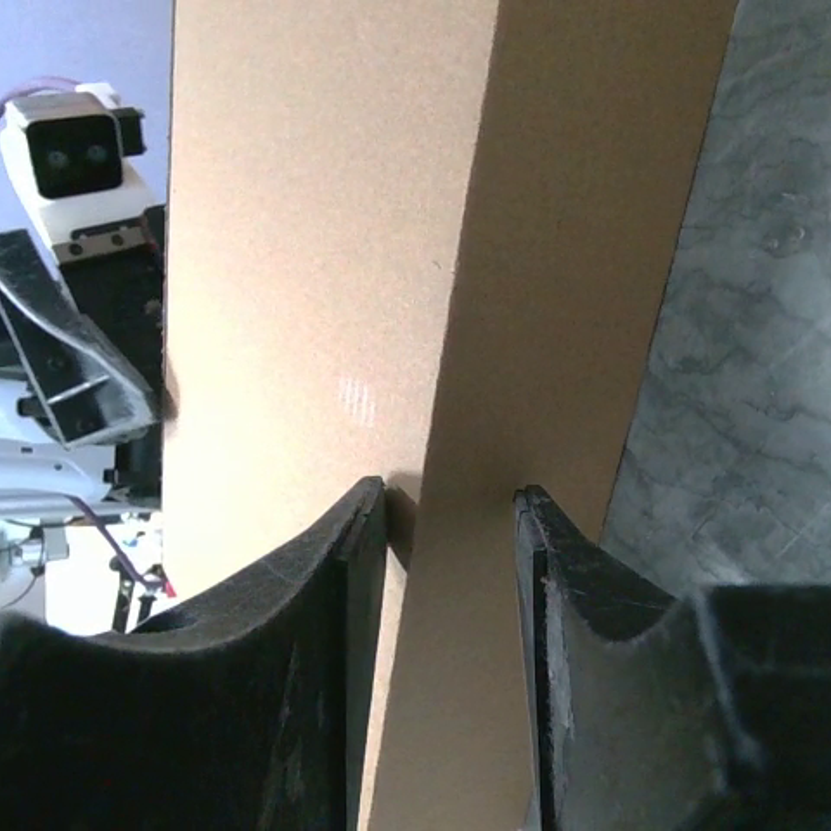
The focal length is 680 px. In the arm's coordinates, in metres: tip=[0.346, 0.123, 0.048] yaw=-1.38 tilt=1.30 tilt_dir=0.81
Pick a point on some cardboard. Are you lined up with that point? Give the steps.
Cardboard: pixel (426, 215)
Going straight down, the gripper lands at: (586, 482)
Gap right in the picture ≈ 0.018 m, after correcting for the viewing angle (in raw pixels, the point is left of the landing spot)
Gap up in the picture ≈ 0.052 m
Picture right, in the arm's axes = (cos(yaw), sin(yaw)) = (cos(-1.38), sin(-1.38)) = (0.190, -0.982)
Picture up, in the arm's axes = (-sin(yaw), cos(yaw)) = (0.982, 0.190)
Move = gap right × picture right + gap up × picture up = 0.018 × (0.190, -0.982) + 0.052 × (0.982, 0.190) = (0.054, -0.008) m
Goal = tip + move = (0.346, 0.123) + (0.054, -0.008) = (0.400, 0.115) m
Length of the move = √(0.054² + (-0.008)²) = 0.055 m
Lined up (within 0.02 m)? 0.055 ≥ 0.02, so no
